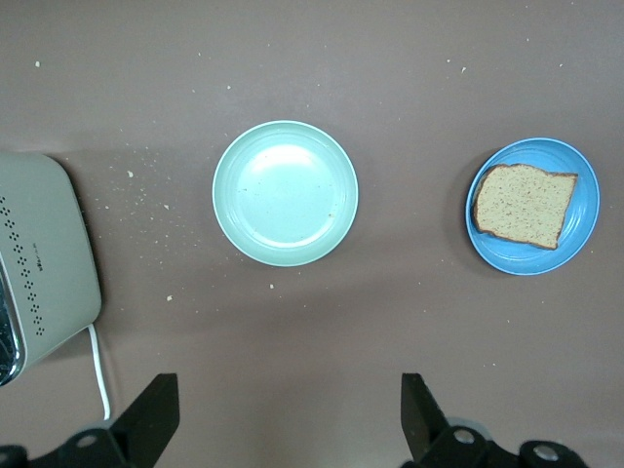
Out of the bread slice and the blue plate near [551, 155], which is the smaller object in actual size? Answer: the bread slice
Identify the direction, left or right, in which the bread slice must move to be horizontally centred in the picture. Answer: left
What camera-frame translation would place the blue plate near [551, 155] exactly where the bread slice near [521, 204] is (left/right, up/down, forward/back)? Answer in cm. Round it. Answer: 5 centimetres left, 7 centimetres down and 1 centimetre back
